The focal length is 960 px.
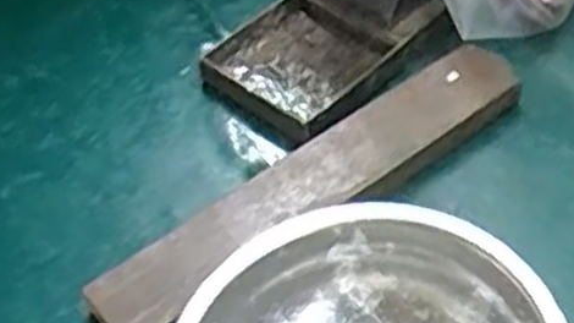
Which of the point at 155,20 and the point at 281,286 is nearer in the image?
the point at 281,286

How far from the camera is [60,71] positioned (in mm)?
468

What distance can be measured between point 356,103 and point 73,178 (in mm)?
125

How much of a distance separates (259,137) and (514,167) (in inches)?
4.39

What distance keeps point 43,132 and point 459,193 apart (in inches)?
7.36

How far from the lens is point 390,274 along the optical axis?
35.0 cm

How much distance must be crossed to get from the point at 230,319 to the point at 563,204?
14.5cm

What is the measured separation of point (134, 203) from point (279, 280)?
93 mm

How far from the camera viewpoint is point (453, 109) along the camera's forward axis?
401 mm

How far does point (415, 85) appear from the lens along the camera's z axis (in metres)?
0.414

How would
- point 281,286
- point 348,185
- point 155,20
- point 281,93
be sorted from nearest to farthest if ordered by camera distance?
point 281,286
point 348,185
point 281,93
point 155,20

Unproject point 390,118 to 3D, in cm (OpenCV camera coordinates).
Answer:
(4.4, -1.8, 40.4)

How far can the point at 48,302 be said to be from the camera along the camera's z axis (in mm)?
380

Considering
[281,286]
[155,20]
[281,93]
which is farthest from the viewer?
[155,20]

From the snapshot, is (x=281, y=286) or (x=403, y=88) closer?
(x=281, y=286)

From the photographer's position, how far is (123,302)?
1.177 feet

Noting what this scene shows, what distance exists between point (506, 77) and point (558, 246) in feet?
0.273

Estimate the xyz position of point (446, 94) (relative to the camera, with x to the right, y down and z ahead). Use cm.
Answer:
(6.8, -2.9, 40.8)

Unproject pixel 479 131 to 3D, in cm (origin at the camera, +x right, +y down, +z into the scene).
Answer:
(8.4, -1.3, 41.3)

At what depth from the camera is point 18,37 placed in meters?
0.485

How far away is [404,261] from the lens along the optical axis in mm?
348

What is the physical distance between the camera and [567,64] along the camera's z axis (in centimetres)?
43.7

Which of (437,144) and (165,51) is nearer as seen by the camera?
(437,144)
